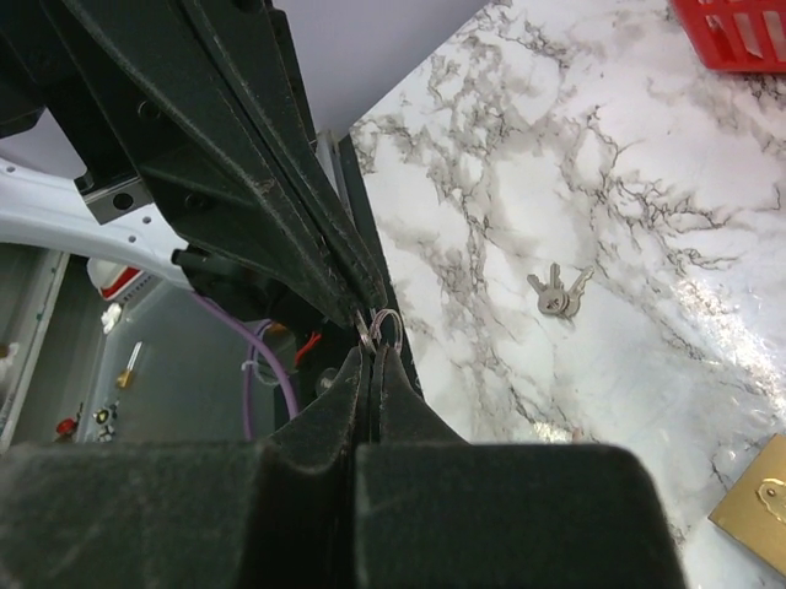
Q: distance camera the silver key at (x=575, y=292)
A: Roughly 323 millimeters.
